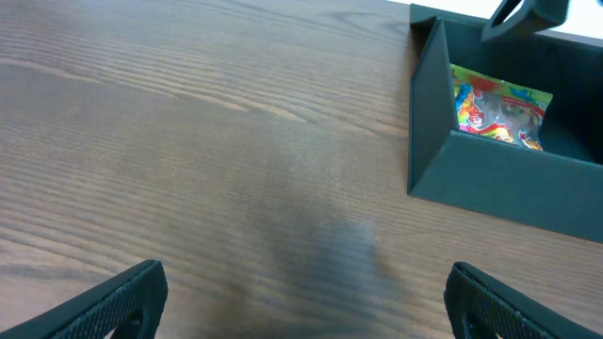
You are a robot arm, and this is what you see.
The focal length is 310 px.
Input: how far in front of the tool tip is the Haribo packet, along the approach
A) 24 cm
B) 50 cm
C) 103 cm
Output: A
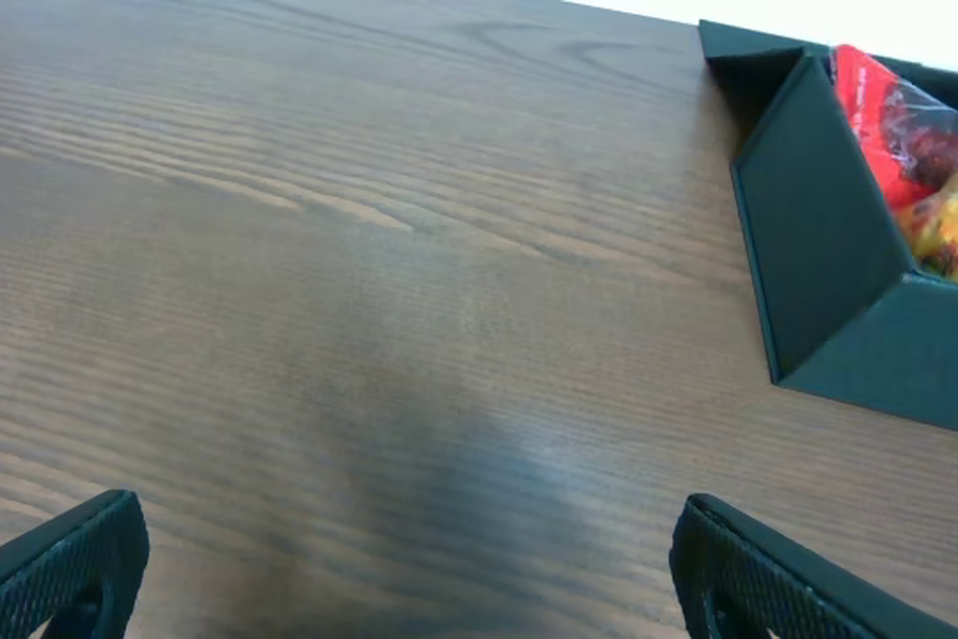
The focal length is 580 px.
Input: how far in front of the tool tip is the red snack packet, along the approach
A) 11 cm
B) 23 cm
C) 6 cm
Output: B
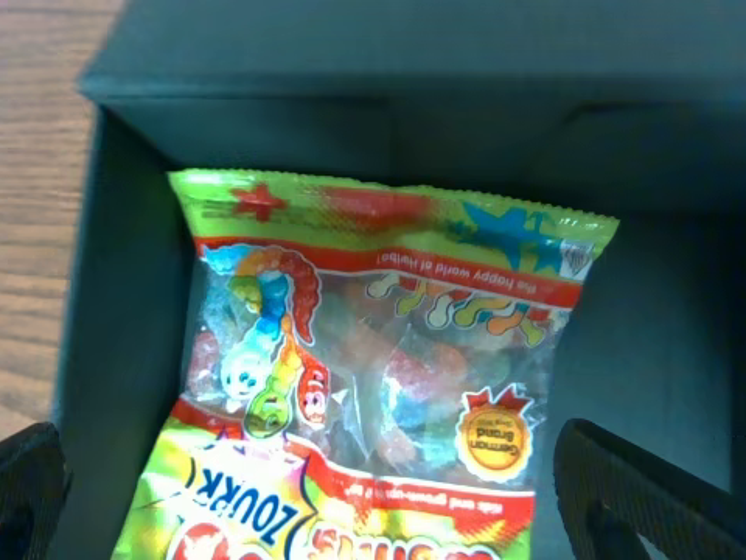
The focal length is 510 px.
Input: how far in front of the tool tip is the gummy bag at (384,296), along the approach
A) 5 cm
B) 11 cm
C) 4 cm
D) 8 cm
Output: D
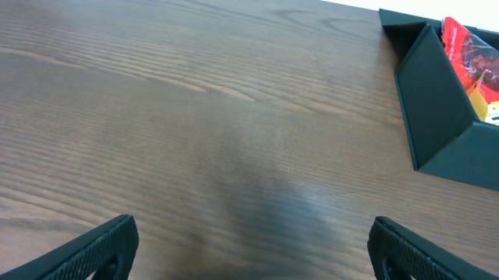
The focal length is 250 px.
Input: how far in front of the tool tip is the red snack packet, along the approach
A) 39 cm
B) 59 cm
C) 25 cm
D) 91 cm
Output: C
